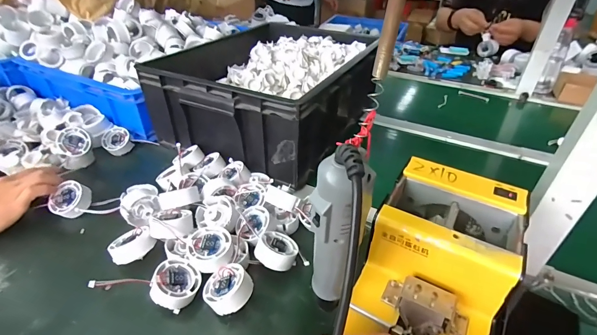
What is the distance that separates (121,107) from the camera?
2.178 ft

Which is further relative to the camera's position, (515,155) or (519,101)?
(519,101)

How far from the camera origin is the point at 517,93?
0.910m

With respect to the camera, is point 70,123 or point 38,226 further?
point 70,123

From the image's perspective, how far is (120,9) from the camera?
803 mm

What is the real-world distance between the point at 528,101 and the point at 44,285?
115.1 cm

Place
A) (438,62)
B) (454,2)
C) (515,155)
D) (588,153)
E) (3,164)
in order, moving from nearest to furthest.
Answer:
(588,153) → (3,164) → (515,155) → (438,62) → (454,2)

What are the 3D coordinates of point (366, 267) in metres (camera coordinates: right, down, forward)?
(0.072, 0.105, 0.338)

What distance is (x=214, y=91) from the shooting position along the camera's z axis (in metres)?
0.527

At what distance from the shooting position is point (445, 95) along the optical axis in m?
0.912

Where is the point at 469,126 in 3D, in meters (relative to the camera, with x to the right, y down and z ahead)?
(0.509, -0.122, 0.957)

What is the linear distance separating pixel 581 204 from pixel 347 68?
15.76 inches

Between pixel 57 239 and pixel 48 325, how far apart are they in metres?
0.144

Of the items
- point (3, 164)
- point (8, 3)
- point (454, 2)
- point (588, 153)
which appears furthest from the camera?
point (454, 2)

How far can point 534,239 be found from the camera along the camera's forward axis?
1.243 feet

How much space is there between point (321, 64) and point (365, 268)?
0.507m

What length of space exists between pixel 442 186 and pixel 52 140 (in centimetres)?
69.2

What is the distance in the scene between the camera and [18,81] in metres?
0.800

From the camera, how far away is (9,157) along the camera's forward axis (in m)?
0.595

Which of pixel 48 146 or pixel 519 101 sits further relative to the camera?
pixel 519 101

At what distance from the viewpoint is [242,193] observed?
1.662 ft

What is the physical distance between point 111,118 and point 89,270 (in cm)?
36.9

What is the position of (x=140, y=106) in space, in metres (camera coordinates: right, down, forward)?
(-0.312, -0.120, 0.633)
